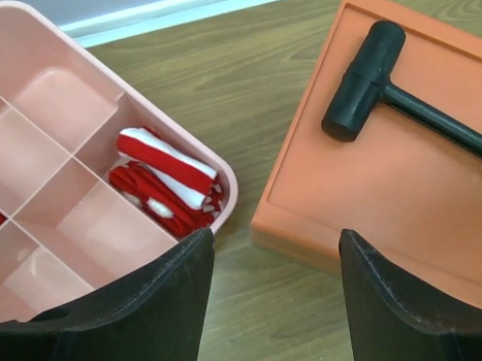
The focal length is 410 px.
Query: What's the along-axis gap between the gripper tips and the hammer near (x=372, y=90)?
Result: 0.099 m.
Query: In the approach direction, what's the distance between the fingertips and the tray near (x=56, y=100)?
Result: 0.212 m.
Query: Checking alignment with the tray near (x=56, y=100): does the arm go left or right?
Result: Left.
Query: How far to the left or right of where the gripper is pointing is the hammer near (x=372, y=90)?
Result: Right 0.050 m.
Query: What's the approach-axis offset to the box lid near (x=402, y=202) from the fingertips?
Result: 0.058 m.
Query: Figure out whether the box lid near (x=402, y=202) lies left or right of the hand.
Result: Right.
